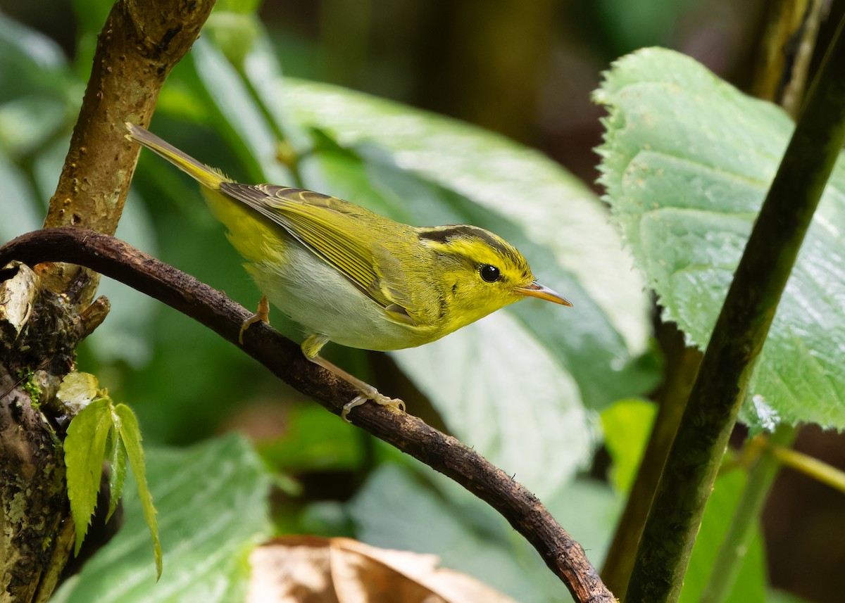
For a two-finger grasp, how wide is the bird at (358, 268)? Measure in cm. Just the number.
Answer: 4.4
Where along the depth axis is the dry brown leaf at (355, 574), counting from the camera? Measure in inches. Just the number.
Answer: 9.1
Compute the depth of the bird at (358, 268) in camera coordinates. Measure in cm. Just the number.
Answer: 26.6
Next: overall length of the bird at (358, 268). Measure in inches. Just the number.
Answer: 4.0
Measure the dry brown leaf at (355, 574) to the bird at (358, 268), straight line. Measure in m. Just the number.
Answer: 0.069
